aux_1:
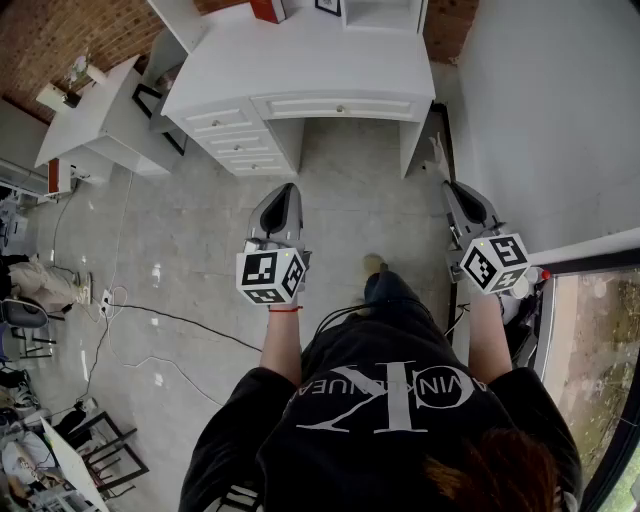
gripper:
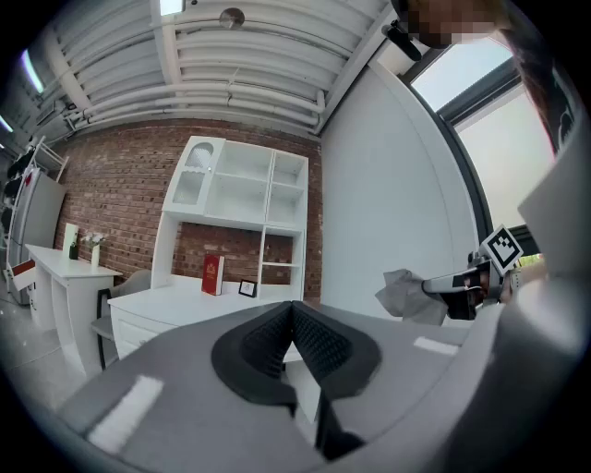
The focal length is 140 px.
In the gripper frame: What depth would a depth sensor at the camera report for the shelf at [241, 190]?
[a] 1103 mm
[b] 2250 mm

a

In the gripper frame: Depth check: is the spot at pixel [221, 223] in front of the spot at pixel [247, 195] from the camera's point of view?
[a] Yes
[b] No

a

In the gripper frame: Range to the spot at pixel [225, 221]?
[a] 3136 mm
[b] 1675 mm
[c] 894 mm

c

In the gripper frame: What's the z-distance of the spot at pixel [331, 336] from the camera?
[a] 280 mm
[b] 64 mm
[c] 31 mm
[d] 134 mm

b

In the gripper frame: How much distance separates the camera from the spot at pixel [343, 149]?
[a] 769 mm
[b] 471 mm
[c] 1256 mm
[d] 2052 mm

c

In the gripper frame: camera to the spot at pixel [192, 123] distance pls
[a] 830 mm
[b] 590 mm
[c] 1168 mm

c

